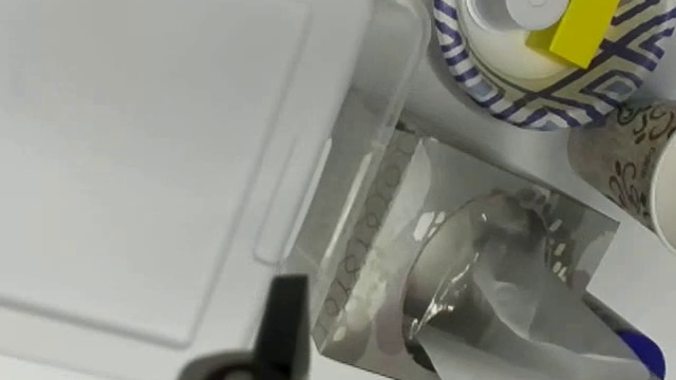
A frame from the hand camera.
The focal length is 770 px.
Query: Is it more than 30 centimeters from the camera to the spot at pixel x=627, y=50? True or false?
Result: true
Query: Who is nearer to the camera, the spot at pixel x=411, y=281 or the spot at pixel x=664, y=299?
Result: spot at pixel x=411, y=281
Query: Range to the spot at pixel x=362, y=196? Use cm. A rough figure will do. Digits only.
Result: 35
